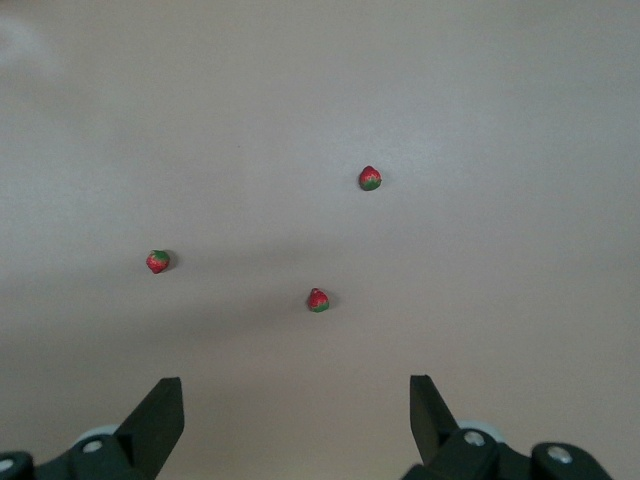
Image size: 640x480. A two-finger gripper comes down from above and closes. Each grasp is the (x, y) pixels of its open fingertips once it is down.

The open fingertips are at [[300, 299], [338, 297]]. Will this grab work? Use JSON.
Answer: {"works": true}

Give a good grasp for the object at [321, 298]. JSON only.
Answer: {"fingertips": [[303, 299], [335, 300]]}

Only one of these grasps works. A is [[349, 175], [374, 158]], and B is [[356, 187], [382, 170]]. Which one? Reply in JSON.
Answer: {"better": "B", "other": "slips"}

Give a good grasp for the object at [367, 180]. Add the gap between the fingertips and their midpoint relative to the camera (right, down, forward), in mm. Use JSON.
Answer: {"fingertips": [[365, 160], [373, 196]], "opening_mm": 56, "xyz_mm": [73, -97, 600]}

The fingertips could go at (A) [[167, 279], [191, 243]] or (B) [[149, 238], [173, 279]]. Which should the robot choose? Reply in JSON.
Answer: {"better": "B", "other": "misses"}

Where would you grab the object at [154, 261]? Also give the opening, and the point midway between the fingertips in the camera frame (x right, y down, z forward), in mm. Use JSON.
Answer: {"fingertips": [[152, 244], [168, 276]], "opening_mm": 56, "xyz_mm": [-260, 30, 618]}

